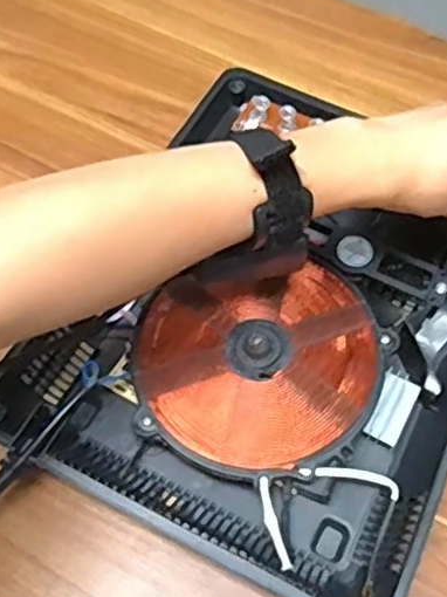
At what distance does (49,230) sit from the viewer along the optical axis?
313 millimetres

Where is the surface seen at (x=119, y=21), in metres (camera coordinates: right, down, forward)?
(-0.099, -0.264, 0.684)

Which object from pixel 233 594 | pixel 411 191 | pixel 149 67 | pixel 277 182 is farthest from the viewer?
pixel 149 67

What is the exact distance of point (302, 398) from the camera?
17.56 inches

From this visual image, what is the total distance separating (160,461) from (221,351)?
7.9cm

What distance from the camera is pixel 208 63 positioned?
2.178 ft

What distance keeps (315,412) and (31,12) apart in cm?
48.0

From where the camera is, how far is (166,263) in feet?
1.174

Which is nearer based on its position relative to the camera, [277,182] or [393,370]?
[277,182]

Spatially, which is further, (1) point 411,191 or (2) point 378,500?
(2) point 378,500

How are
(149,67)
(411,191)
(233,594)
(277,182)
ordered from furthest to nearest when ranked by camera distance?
(149,67) → (233,594) → (411,191) → (277,182)

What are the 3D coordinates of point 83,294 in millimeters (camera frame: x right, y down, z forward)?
(-64, -2, 334)

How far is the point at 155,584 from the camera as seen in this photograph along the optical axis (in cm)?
44.7

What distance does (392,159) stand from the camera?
0.390 m

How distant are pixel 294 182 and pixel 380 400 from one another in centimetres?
17.1

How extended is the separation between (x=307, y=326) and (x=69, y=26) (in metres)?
0.399

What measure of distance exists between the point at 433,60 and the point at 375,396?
368 mm

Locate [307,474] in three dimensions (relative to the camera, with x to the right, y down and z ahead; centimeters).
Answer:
(5.0, 10.4, 42.8)

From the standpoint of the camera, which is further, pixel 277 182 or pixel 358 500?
pixel 358 500

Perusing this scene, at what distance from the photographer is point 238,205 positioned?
1.158ft

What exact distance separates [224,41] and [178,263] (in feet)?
1.268

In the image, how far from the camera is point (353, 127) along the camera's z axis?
1.289 ft

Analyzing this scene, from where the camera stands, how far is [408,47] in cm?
66.4
